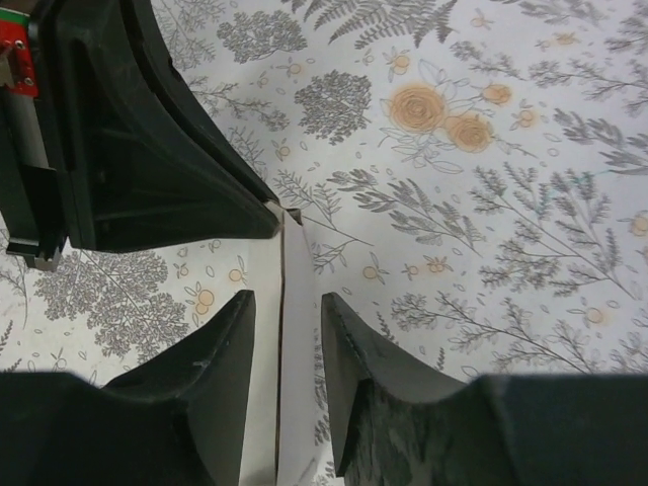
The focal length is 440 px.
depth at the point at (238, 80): 0.34 m
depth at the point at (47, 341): 0.28 m
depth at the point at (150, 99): 0.14 m
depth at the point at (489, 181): 0.30 m
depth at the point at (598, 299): 0.28 m
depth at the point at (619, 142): 0.31 m
